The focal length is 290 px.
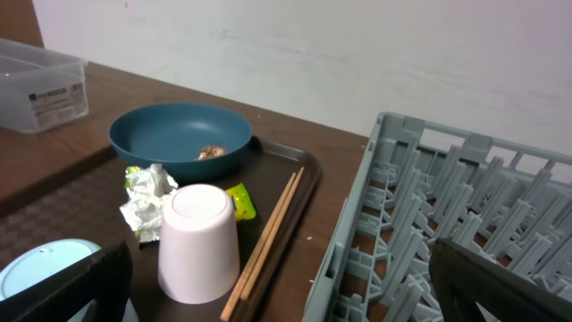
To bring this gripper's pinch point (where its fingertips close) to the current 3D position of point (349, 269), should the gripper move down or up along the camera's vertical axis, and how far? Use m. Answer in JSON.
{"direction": "down", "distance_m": 0.077}

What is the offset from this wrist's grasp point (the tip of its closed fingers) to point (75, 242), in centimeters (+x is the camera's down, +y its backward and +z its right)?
(2.0, -9.4, -13.6)

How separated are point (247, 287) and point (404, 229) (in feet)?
0.609

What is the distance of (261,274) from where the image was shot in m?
0.279

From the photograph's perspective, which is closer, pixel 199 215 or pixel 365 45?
pixel 199 215

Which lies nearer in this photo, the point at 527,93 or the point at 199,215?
the point at 199,215

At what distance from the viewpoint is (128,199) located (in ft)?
1.148

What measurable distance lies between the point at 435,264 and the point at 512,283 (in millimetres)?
27

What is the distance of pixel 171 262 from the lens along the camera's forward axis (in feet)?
0.766

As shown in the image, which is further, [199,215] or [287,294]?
[287,294]

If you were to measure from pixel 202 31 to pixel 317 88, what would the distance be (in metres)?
0.290

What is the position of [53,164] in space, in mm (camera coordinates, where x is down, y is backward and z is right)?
(6, -394, -316)

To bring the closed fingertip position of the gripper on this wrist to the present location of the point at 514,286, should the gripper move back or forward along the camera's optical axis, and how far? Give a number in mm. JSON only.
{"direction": "back", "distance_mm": 31}

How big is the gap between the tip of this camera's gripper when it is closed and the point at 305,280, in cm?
20.6

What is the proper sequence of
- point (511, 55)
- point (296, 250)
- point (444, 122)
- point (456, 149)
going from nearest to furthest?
1. point (296, 250)
2. point (456, 149)
3. point (511, 55)
4. point (444, 122)

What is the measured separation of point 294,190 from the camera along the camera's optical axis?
392mm

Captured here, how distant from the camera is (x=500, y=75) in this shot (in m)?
0.468

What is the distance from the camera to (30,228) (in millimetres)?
296

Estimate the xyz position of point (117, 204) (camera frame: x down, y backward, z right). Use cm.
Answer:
(5.2, -33.9, -19.5)

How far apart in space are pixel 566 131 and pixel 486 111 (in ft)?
0.383

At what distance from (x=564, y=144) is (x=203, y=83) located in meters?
0.712

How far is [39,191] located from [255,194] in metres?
0.253

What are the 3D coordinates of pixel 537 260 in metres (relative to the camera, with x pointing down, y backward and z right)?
(0.100, -0.284, 0.251)

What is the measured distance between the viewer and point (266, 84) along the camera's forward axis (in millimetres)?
636

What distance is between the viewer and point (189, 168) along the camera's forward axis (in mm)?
356

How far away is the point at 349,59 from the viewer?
549 mm

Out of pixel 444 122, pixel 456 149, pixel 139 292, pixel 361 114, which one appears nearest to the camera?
pixel 139 292
